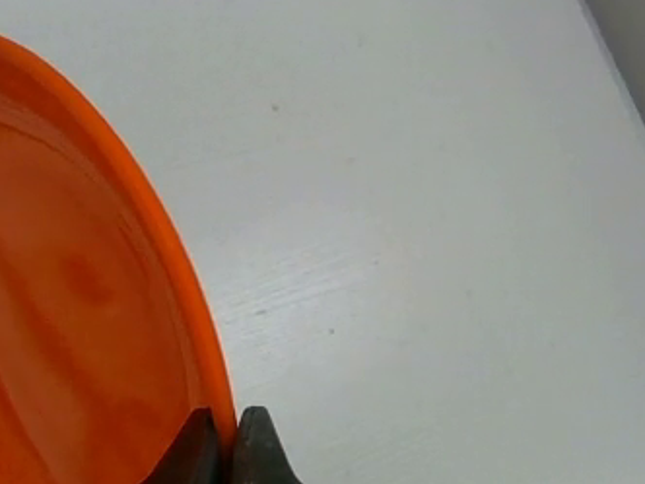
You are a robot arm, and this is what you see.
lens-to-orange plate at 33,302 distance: 7 inches
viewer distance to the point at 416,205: 21 inches
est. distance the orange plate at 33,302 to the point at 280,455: 4 inches
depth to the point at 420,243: 20 inches
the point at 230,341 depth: 18 inches
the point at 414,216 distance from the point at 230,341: 6 inches
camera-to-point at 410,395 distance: 19 inches
